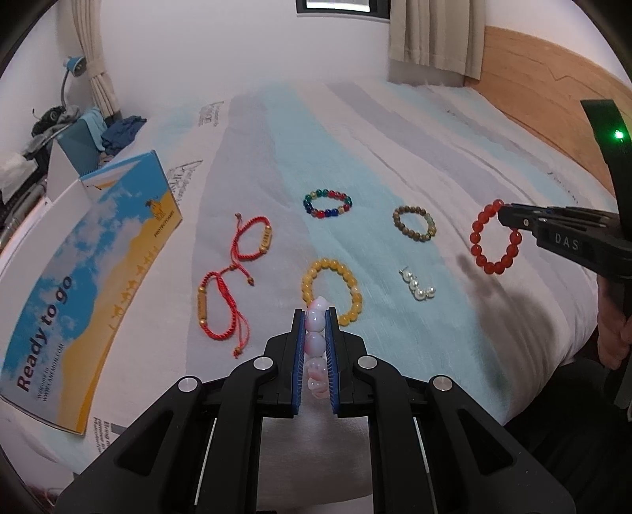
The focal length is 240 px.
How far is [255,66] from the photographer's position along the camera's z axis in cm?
85.4

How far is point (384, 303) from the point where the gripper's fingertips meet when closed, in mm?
120

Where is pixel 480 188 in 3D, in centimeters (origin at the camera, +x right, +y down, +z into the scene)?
(31.4, -13.4, 36.4)

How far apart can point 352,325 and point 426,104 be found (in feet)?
3.522

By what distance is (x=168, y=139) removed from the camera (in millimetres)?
679

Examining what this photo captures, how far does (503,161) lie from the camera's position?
1.544 ft

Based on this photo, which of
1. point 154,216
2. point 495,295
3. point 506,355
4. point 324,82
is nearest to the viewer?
point 506,355

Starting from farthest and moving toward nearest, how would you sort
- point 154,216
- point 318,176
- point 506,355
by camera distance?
point 318,176, point 154,216, point 506,355

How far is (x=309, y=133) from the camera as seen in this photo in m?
0.562

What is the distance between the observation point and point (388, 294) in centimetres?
23.6

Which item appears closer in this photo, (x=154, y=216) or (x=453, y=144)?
(x=154, y=216)

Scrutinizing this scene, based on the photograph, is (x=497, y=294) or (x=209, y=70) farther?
(x=209, y=70)

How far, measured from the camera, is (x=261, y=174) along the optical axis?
41.3 cm

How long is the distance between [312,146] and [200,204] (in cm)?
28.0

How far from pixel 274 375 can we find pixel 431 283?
21.6cm

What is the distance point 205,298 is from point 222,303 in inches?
0.79

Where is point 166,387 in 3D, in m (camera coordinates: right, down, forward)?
(-0.131, 0.114, 0.164)

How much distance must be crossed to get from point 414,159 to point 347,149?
14.4 centimetres

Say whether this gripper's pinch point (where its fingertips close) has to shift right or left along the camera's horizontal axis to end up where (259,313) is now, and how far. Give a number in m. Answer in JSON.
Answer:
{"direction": "left", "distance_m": 0.051}

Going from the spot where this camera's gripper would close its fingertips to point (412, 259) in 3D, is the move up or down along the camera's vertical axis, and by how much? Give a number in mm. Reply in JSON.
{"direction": "up", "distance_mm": 35}

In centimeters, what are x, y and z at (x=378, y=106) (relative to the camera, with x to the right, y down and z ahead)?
(24.6, -58.2, 76.8)

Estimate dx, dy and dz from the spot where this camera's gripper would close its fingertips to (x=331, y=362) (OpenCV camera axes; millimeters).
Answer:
(6, 1, -51)

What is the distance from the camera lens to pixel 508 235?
279 mm

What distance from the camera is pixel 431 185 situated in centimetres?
36.4

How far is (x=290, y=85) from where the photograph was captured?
3.070 feet

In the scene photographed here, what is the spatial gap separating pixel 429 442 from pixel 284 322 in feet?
0.573

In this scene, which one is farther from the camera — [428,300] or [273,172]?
[273,172]
